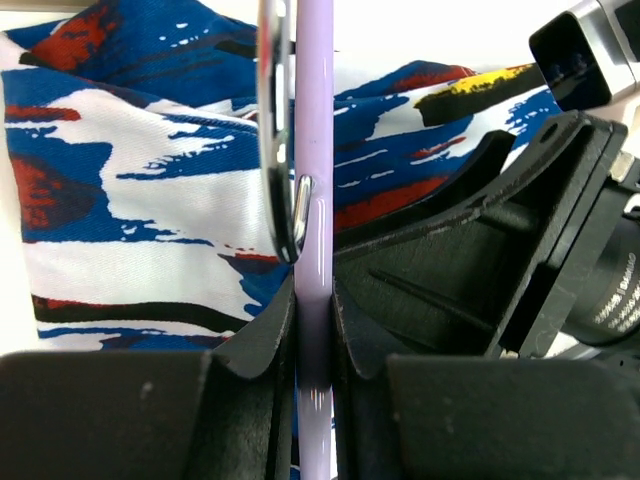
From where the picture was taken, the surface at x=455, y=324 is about 147 millimetres away.
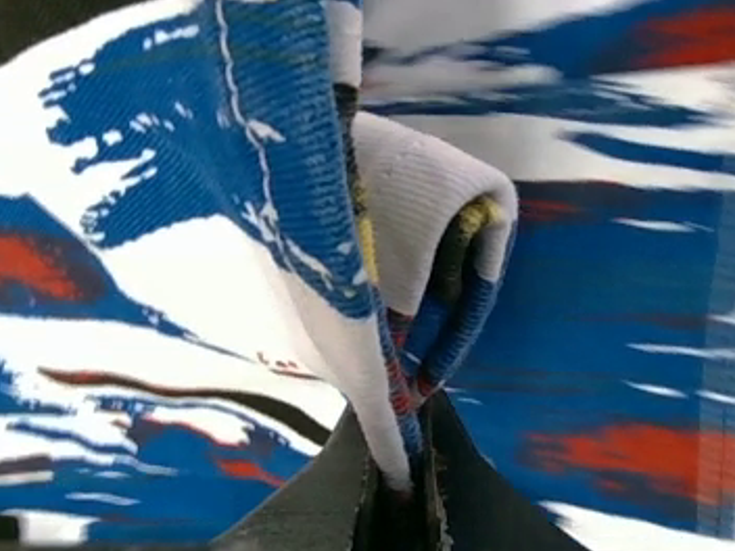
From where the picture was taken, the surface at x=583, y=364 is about 239 millimetres away.
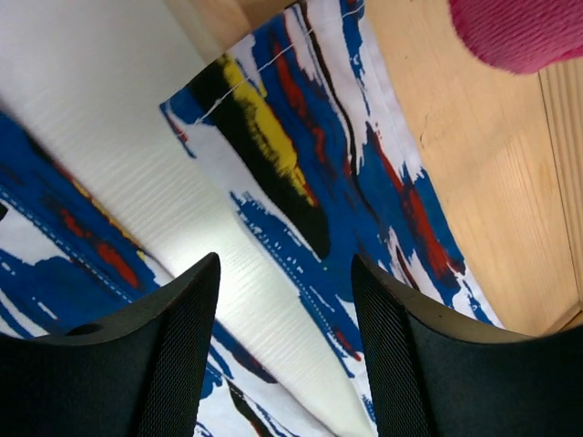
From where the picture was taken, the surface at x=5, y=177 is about 172 millimetres away.
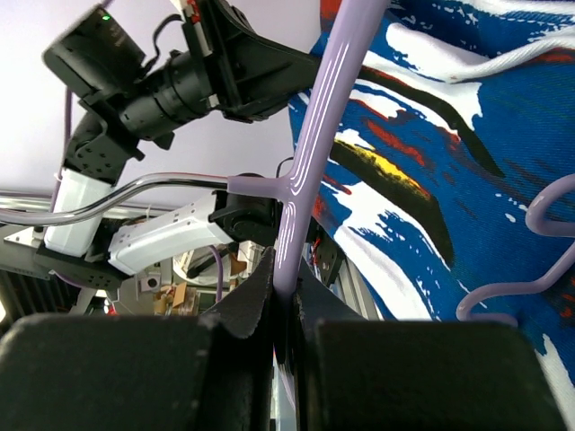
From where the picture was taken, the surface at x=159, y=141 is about 371 millimetres away.
